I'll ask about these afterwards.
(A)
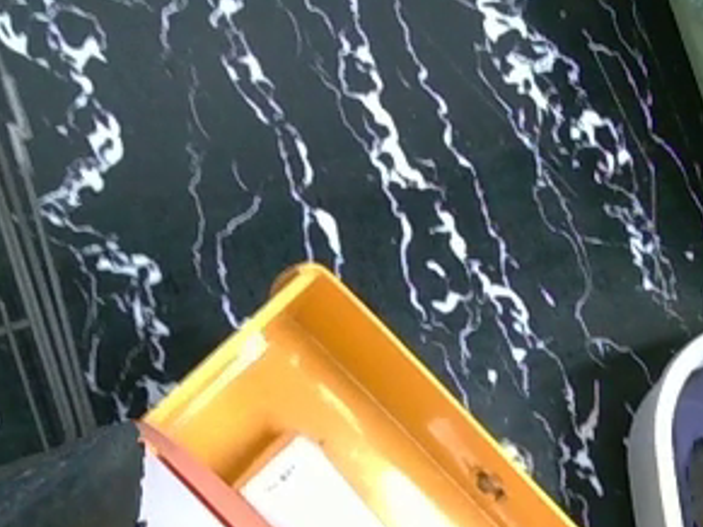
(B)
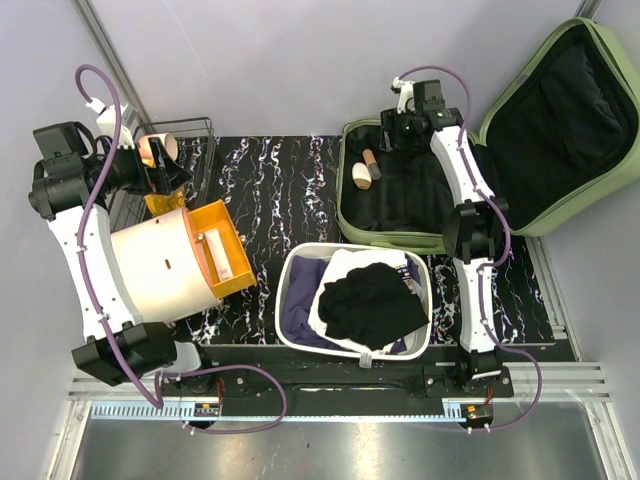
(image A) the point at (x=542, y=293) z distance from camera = 54.4 cm.
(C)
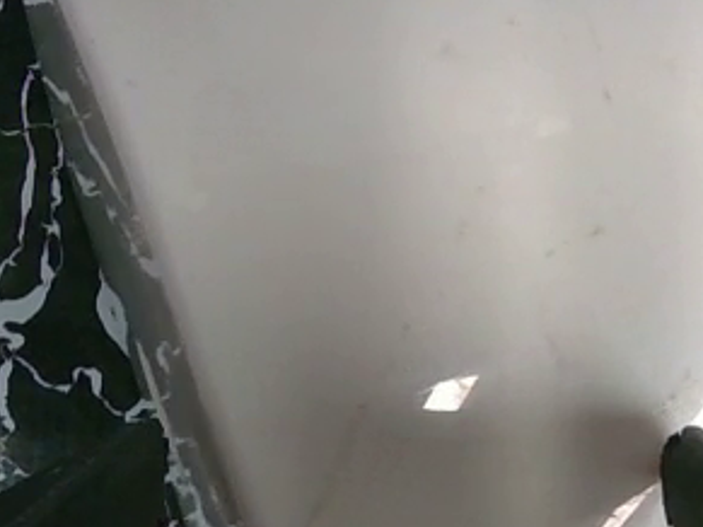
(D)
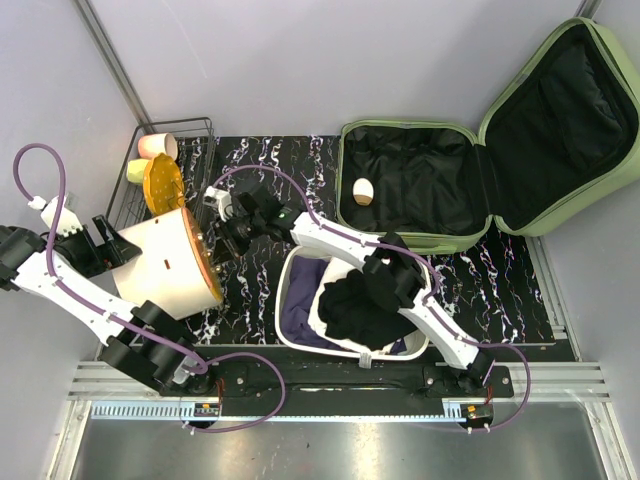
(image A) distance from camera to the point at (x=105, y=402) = 47.6 cm.
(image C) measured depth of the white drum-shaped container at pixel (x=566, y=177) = 14.3 cm.
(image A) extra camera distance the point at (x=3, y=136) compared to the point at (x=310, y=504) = 14.4 cm.
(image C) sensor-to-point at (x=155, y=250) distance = 13.0 cm.
